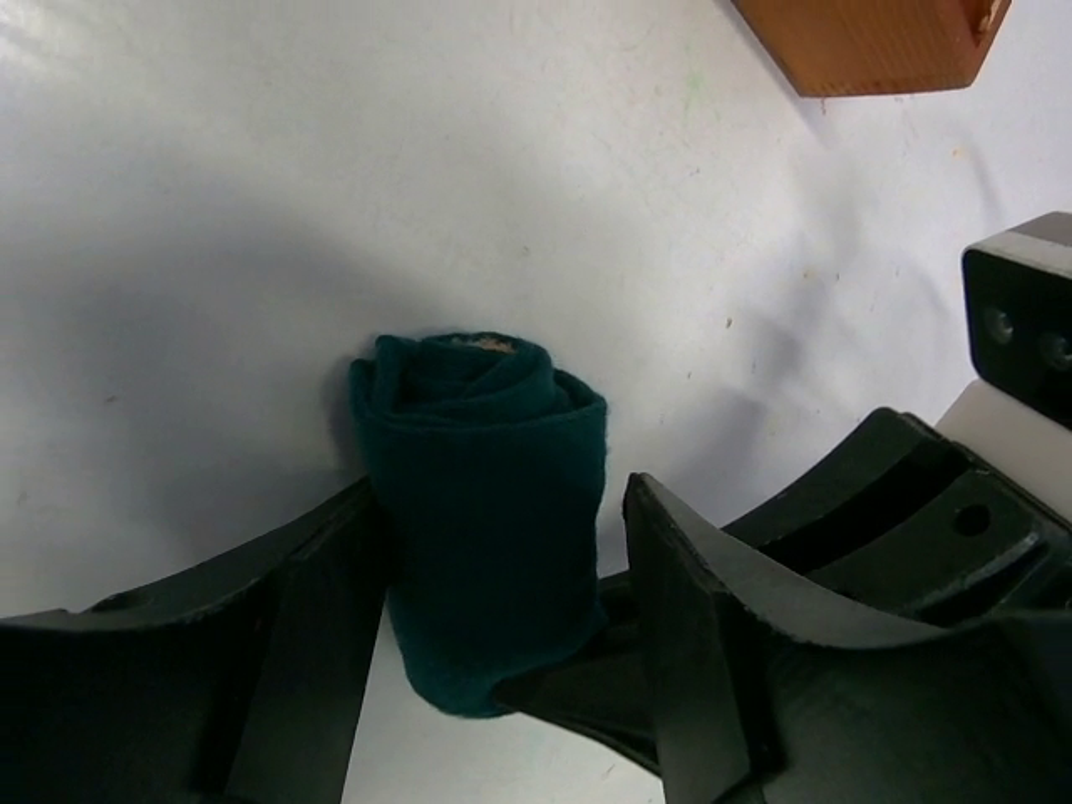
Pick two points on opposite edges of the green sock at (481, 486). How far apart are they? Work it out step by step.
Actual size ≈ 9.3 cm
Edge pixels: (475, 332), (490, 717)
Size in pixels = √((490 - 475)² + (717 - 332)²) = 385 px
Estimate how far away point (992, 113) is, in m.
0.285
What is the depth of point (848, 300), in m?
0.257
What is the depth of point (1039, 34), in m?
0.290
